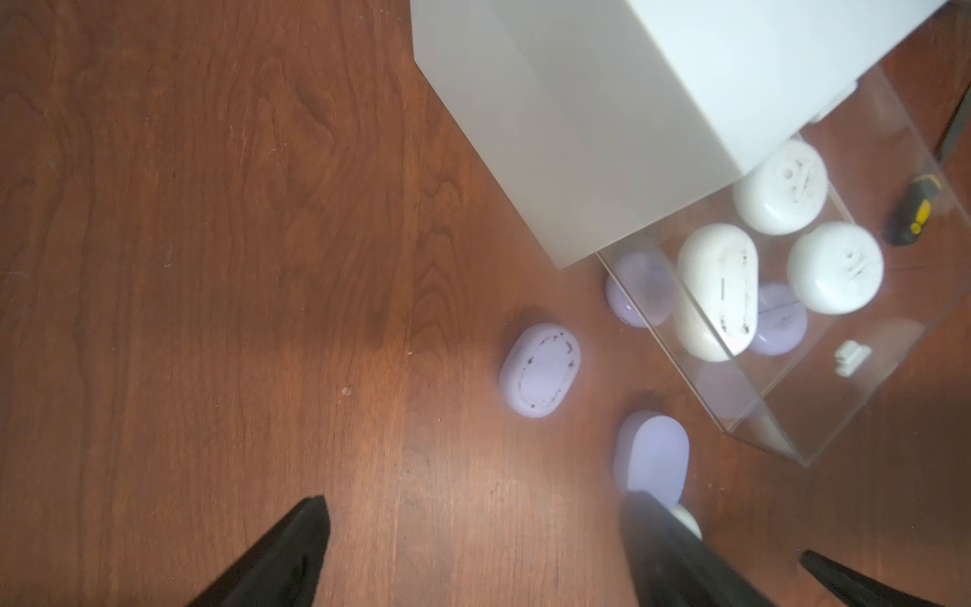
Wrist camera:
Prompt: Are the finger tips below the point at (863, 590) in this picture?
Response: no

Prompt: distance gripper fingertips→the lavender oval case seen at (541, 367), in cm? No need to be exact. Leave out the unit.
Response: 12

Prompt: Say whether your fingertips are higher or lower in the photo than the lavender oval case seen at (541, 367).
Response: lower

